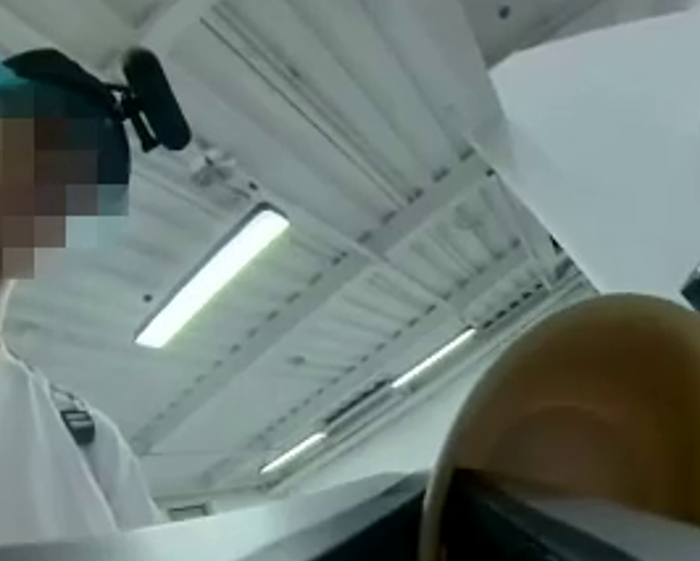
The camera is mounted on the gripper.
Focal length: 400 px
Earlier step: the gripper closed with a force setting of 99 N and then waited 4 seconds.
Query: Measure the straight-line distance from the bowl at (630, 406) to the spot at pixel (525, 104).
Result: 3.45m
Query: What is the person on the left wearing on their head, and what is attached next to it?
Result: They are wearing a dark cap-like covering with a black, rounded device attached beside it.
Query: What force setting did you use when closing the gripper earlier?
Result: 99 N
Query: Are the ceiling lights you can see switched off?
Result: No, they're on.
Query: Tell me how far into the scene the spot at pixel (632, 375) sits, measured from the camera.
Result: 0.11m
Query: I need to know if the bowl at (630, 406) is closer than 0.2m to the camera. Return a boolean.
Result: true
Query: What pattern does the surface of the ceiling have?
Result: It has long parallel ridges, crossed by beams.
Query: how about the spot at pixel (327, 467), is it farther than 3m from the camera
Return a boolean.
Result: true
